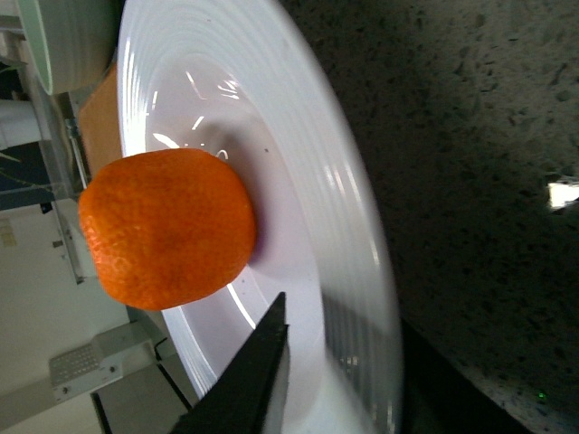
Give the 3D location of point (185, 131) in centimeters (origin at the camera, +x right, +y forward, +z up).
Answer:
(-5.1, 17.7, 4.4)

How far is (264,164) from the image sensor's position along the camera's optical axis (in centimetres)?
13.6

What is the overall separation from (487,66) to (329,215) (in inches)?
1.79

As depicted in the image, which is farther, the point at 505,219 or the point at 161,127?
the point at 161,127

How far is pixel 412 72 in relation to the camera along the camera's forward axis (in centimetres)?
8.8

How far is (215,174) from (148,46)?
0.198 feet

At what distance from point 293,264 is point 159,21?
0.334 ft

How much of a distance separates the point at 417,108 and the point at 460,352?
2.61 inches

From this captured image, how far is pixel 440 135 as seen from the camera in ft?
0.284

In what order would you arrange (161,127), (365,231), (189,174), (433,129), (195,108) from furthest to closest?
(161,127) → (195,108) → (189,174) → (433,129) → (365,231)

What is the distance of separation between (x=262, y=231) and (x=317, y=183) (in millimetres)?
81

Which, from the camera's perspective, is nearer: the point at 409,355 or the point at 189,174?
the point at 409,355

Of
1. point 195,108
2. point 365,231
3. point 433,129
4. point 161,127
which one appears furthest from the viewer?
point 161,127

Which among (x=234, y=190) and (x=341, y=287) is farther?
(x=234, y=190)

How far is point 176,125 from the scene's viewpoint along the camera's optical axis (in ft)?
0.579

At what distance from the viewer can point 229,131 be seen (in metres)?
0.151

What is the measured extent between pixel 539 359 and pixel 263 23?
9.6cm

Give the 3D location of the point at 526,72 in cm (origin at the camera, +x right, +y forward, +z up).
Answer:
(4.6, 6.9, 2.9)

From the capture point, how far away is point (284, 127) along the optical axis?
7.9 cm

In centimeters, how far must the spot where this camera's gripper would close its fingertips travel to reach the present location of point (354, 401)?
2.7

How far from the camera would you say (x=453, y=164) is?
0.086 metres

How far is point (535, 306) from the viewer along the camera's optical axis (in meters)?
0.079

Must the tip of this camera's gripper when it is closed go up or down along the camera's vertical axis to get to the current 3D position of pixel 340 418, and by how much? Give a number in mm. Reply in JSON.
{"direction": "down", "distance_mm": 28}

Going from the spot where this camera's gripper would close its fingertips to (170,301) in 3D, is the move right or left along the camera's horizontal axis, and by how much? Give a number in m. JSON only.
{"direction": "left", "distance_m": 0.053}

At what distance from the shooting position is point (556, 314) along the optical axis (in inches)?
3.00

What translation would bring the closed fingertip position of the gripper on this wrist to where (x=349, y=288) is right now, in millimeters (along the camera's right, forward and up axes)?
(4, -26, 9)

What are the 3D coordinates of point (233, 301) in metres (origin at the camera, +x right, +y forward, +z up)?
(-0.031, 0.199, -0.044)
